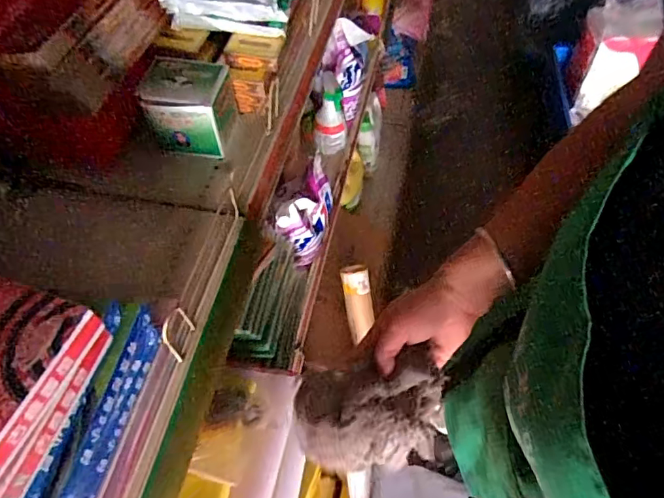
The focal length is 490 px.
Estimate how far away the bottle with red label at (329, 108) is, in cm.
102.7
